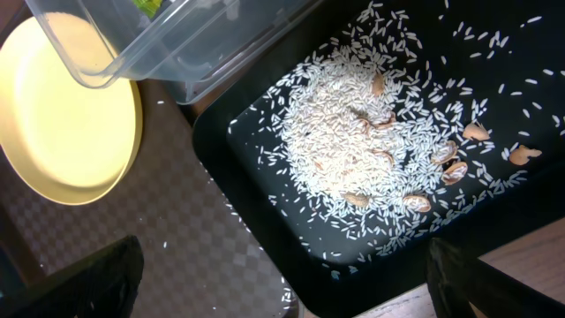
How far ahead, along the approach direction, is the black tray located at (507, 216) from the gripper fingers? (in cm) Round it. around 8 cm
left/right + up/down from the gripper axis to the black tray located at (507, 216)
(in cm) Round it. right by 15 cm; down by 4 cm
